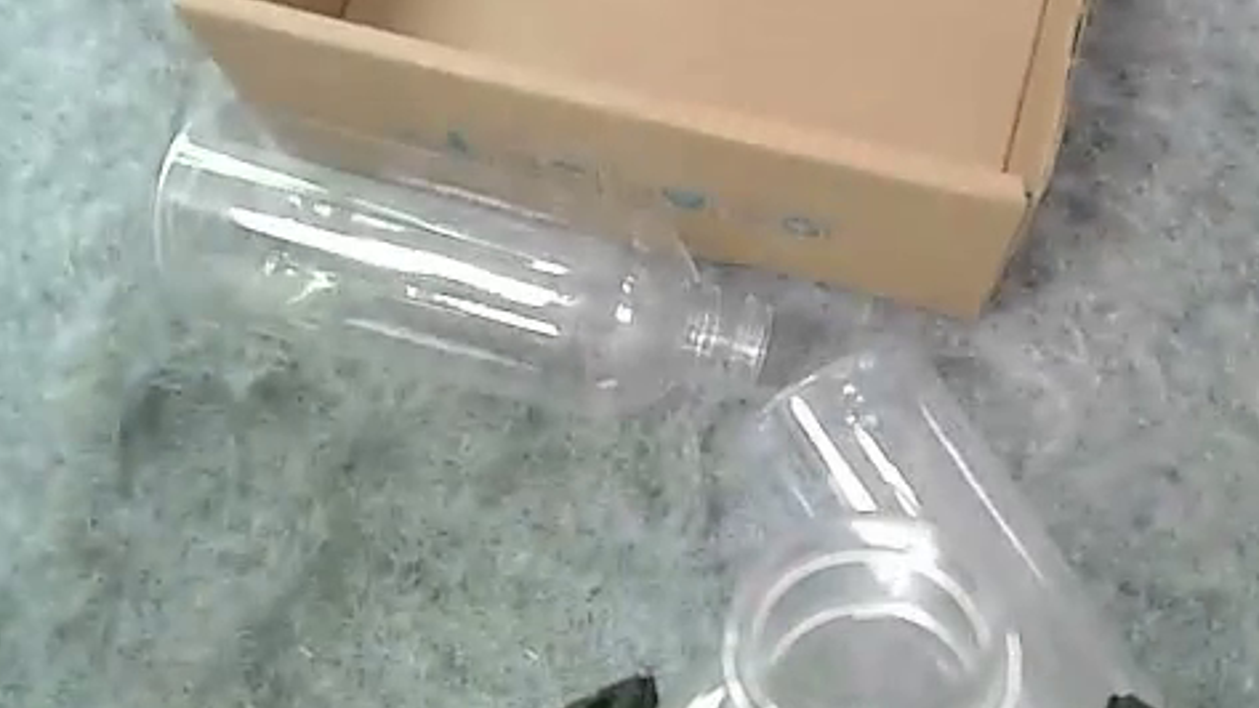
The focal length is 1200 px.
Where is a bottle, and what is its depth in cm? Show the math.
Position in the image: (544, 312)
Endpoints: (159, 190), (761, 362)
Span in the image = sqrt((761 - 159)^2 + (362 - 190)^2) = 626 px
Actual span: about 12.4 cm
Distance from the camera = focal length * actual span / span in the image = 1200 * 12.4 / 626 = 23.8 cm
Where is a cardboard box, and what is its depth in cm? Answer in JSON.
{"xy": [823, 73], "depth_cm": 28.5}
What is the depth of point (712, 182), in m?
0.226
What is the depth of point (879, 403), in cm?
25.2
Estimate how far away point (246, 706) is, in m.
0.241
